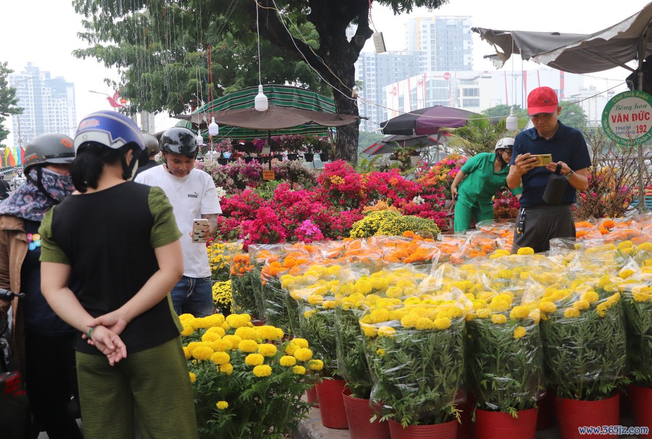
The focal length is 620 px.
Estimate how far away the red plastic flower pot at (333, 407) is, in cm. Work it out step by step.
Endpoints: (328, 378), (333, 429)
Physical size ≈ 28.8 cm
Size in the image = √((333 - 328)² + (429 - 378)²) = 51 px
Depth = focal length × physical size / size in the image = 620 × 28.8 / 51 = 350.1 cm
